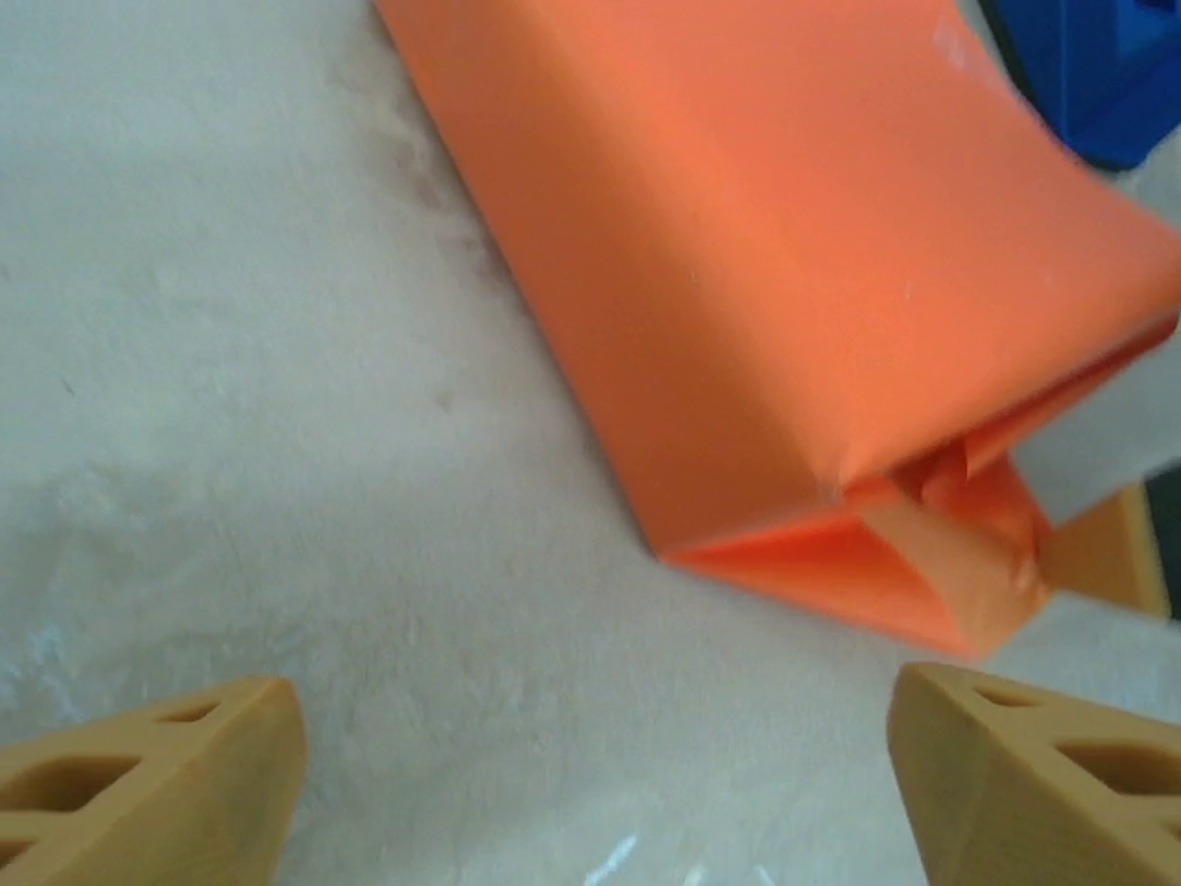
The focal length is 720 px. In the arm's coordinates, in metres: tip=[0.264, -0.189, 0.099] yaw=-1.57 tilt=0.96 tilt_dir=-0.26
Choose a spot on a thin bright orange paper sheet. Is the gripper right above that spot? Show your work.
Thin bright orange paper sheet: pixel (818, 272)
Going straight down, the gripper lands at: (461, 740)
Error right in the picture ≈ 0.053 m
Error up in the picture ≈ 0.089 m
Picture right, in the arm's axes = (cos(yaw), sin(yaw)) = (cos(-1.57), sin(-1.57)) = (0.001, -1.000)
Picture up, in the arm's axes = (-sin(yaw), cos(yaw)) = (1.000, 0.001)
Move = error right * picture right + error up * picture up = 0.053 * (0.001, -1.000) + 0.089 * (1.000, 0.001) = (0.089, -0.053) m
Target = tip + move = (0.264, -0.189) + (0.089, -0.053) = (0.353, -0.242) m
Length of the move = sqrt(0.089^2 + (-0.053)^2) = 0.104 m
Lined up (within 0.02 m)? 0.104 >= 0.02, so no
